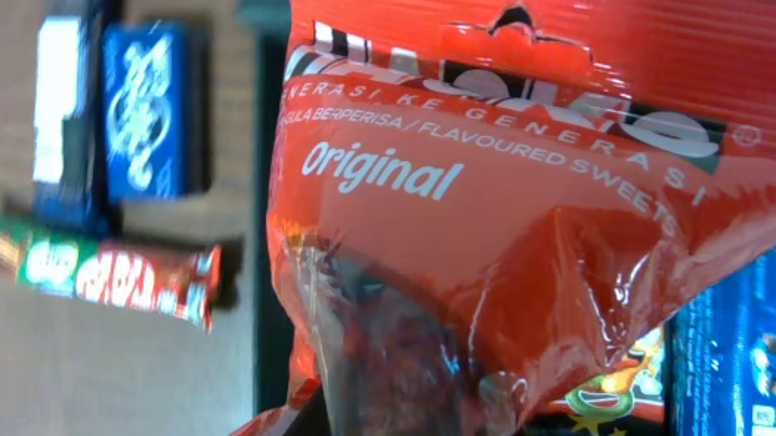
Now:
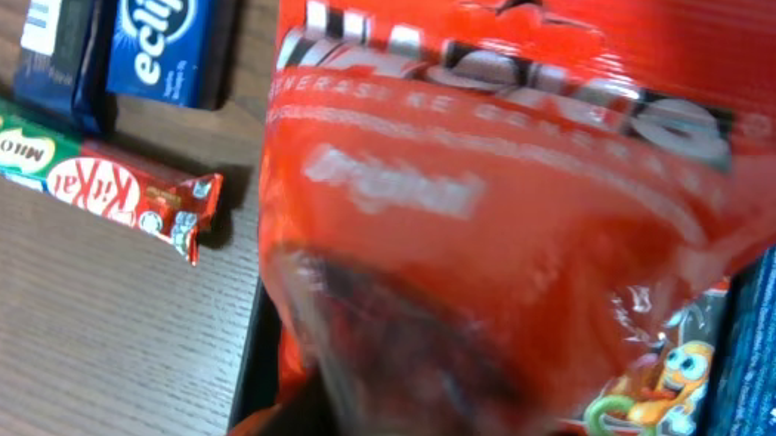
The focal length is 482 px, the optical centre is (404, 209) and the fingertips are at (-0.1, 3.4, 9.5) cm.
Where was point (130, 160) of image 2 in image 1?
[141, 249]
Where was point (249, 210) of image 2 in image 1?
[249, 273]
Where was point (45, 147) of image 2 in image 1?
[69, 255]
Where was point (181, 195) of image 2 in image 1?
[188, 271]
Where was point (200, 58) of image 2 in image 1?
[182, 153]
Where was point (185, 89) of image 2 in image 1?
[175, 180]
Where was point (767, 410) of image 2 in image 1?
[709, 360]
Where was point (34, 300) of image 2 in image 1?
[84, 386]
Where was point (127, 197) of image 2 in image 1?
[144, 282]
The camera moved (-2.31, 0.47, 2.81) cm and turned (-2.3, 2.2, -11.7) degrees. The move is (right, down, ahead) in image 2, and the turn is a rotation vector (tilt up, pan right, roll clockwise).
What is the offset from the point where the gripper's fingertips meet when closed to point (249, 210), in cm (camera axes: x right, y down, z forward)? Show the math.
In image 1: (249, 273)
Lens distortion: small
Without the rotation = (249, 273) rotated by (2.3, -2.2, 11.7) degrees = (221, 219)
Parallax in x = 221 - 249 = -28 px
Pixels from centre = 221 - 404 = -183 px
Depth = (focal length · move right - pixels from centre · move ahead) / parallax = (482 · (-2.31) - (-183) · 2.81) / (-28) = (-1113.42 - (-514.23)) / (-28) = -599.19 / (-28) = 21.4 cm
Right of the camera = (x - centre x) · depth / focal length = (249 - 404) · 21.4 / 482 = -6.9 cm
Down from the camera = (y - centre y) · depth / focal length = (210 - 209) · 21.4 / 482 = 0.0 cm
Offset = (right, down, depth) - fingertips = (-6.9, 0.0, 21.4) - (-0.1, 3.4, 9.5) = (-6.8, -3.4, 11.9) cm
Between the fingers? no
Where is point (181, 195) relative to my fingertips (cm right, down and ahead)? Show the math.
In image 1: (188, 271)
Lens distortion: small
Without the rotation = (188, 271) rotated by (2.3, -2.2, 11.7) degrees = (160, 205)
Parallax in x = 160 - 181 = -21 px
Pixels from centre = 160 - 404 = -244 px
Depth = (focal length · move right - pixels from centre · move ahead) / parallax = (482 · (-2.31) - (-244) · 2.81) / (-21) = (-1113.42 - (-685.64)) / (-21) = -427.78 / (-21) = 20.4 cm
Right of the camera ≈ -9.6 cm
Down from the camera ≈ -0.6 cm
Offset = (right, down, depth) - fingertips = (-9.6, -0.6, 20.4) - (-0.1, 3.4, 9.5) = (-9.5, -4.0, 10.9) cm
Between the fingers? no
